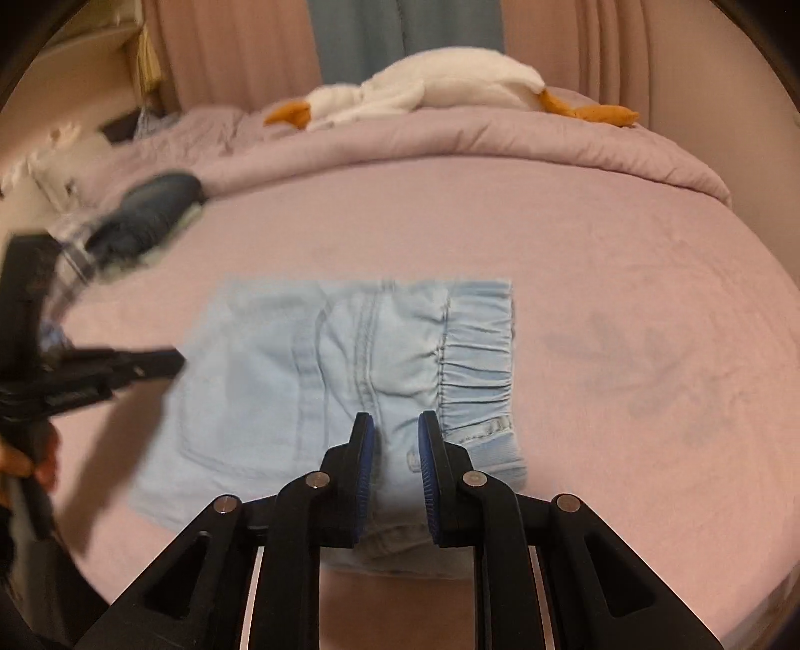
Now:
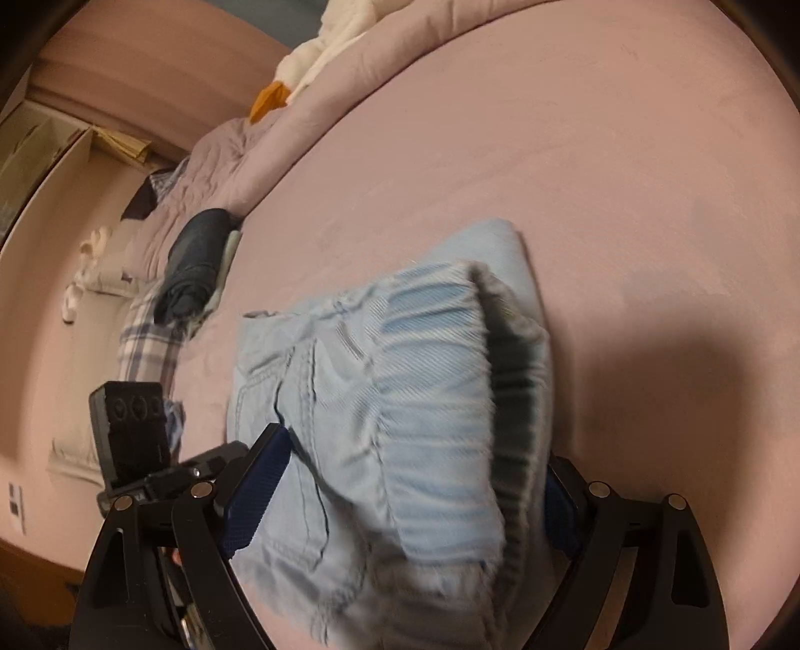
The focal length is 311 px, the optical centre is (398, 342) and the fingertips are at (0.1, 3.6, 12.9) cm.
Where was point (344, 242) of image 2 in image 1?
[341, 264]
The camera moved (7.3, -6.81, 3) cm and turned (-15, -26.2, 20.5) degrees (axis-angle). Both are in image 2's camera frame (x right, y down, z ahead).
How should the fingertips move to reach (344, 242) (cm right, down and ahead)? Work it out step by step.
Match in image 1: (341, 264)
Lens distortion: small
Corrected for the turn = (341, 264) rotated by (15, 26.2, -20.5) degrees = (442, 171)
Shift in x = 442 - 344 = 98 px
Pixels from centre = 442 - 398 = 44 px
Depth = (focal length * move right - pixels from centre * move ahead) / shift = (311 * 7.3 - 44 * 3) / 98 = (2270.3 - 132) / 98 = 2138.3 / 98 = 21.8 cm
Right of the camera ~ -3.9 cm
Down from the camera ~ -7.4 cm
Offset = (right, down, depth) - fingertips = (-3.9, -7.4, 21.8) - (0.1, 3.6, 12.9) = (-4.0, -11.0, 8.9) cm
Between the fingers? no
